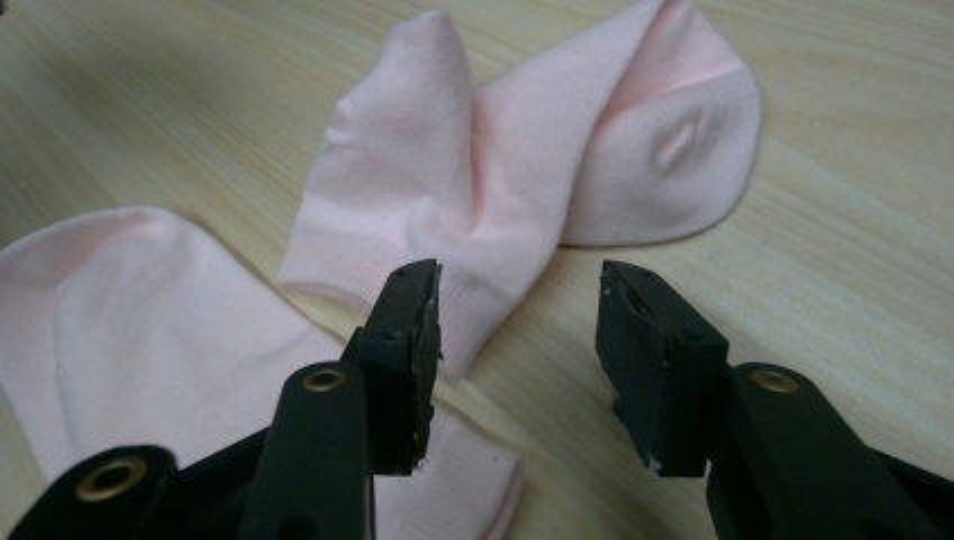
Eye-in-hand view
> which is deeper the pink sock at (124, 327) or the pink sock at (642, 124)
pink sock at (124, 327)
